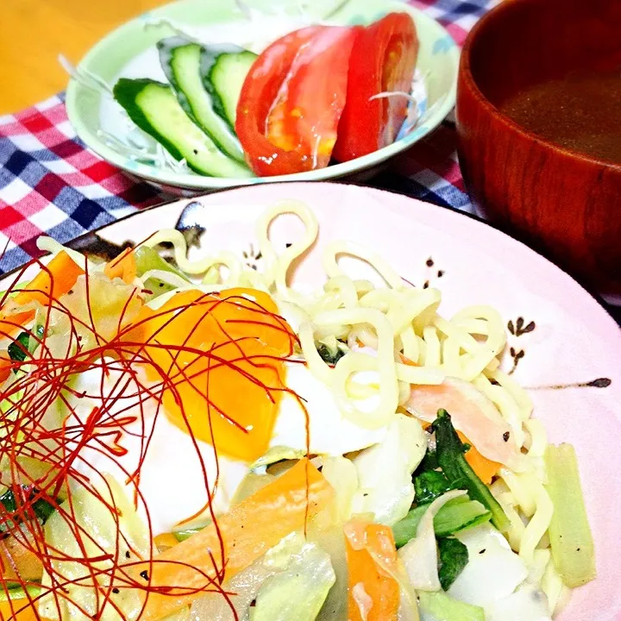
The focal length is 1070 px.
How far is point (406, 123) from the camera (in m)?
0.403
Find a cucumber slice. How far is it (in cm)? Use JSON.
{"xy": [174, 128], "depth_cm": 39.9}
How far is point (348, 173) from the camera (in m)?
0.356
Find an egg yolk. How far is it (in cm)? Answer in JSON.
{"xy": [216, 366], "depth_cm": 27.1}
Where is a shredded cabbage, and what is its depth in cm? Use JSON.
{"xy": [390, 472], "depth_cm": 26.8}
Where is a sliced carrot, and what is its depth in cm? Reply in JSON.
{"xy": [236, 539], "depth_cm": 25.6}
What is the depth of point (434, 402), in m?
0.285
